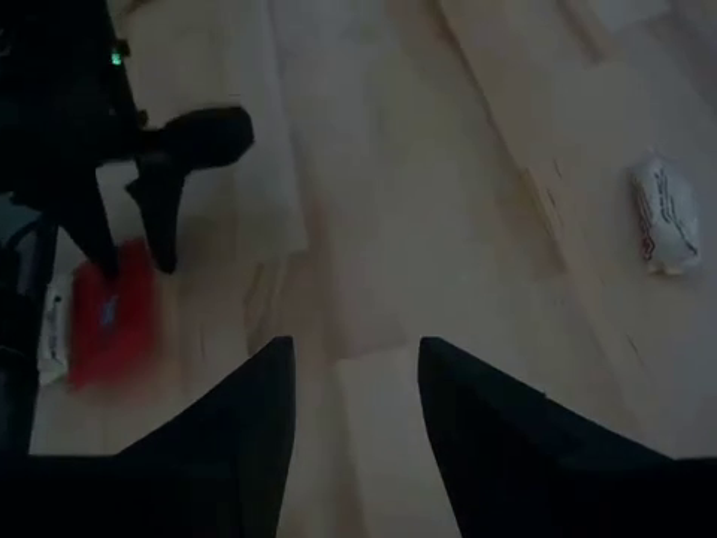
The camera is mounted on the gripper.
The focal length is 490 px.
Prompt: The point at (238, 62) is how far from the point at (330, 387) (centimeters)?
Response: It comes to 29.7 centimeters.

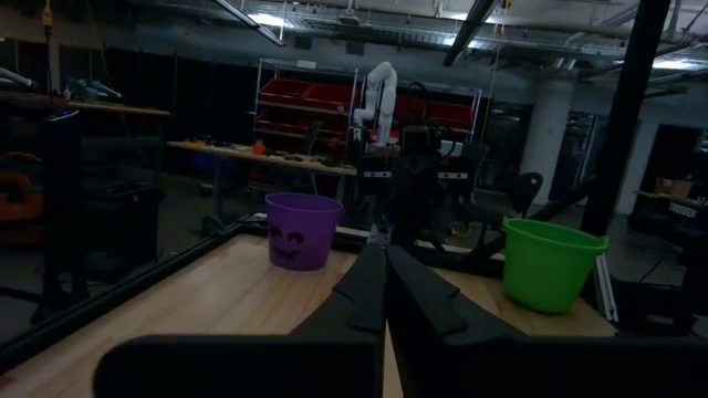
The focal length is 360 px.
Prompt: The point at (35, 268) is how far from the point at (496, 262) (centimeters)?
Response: It comes to 264.0 centimeters.

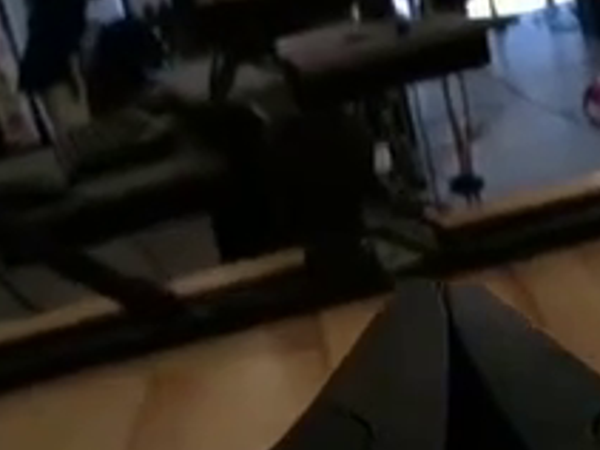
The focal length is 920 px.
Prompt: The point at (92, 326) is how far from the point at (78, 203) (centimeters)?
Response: It comes to 33.5 centimeters.

